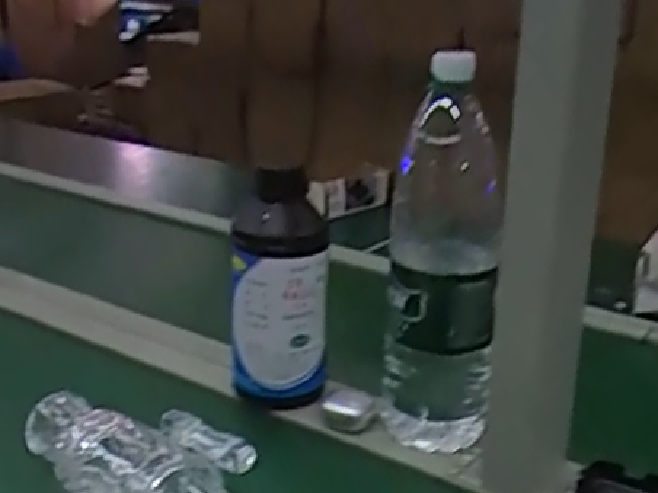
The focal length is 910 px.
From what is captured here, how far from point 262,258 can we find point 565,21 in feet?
1.06

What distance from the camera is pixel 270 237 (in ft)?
2.52

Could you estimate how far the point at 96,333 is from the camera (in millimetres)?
1048

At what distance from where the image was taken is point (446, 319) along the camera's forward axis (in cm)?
71.6

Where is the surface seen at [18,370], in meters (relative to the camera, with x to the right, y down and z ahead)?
(-0.428, 0.170, 1.234)

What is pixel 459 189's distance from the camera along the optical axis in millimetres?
706

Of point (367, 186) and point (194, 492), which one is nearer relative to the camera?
point (194, 492)

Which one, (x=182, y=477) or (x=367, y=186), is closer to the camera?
(x=182, y=477)

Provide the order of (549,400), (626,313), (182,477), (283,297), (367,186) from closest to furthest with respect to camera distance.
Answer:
1. (182,477)
2. (549,400)
3. (283,297)
4. (626,313)
5. (367,186)

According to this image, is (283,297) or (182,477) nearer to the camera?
(182,477)

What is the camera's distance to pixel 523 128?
60.9 centimetres

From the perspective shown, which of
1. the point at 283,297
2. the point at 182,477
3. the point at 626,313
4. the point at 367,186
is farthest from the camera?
the point at 367,186

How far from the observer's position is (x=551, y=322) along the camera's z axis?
2.223 ft

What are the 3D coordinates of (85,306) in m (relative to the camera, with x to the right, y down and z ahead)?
(-0.280, 0.069, 1.033)

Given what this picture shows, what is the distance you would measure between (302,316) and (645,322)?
0.44 m

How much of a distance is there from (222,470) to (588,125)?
1.140ft

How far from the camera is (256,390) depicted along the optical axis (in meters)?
0.82

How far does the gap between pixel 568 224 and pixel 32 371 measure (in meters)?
0.84

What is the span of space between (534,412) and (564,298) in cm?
9.5

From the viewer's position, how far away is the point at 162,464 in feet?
2.06

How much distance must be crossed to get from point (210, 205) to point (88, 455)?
5.331ft

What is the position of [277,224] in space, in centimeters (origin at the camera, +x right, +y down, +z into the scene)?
(-4.4, -1.9, 77.5)

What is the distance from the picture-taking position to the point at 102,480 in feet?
2.15
